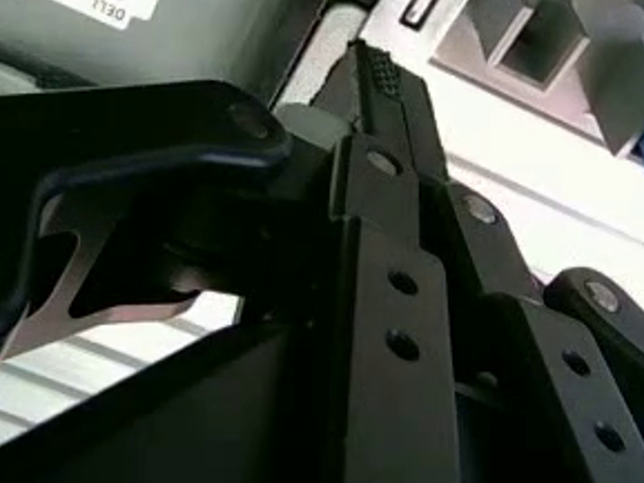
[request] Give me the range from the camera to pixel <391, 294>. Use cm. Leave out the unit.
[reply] 9.5
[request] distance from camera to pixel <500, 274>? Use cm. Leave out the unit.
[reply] 11.5
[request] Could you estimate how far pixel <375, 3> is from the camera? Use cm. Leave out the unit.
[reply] 19.3
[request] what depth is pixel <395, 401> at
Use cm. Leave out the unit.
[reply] 8.0
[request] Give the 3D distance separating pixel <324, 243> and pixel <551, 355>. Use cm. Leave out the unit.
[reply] 3.0
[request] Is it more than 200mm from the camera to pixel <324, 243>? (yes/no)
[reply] No
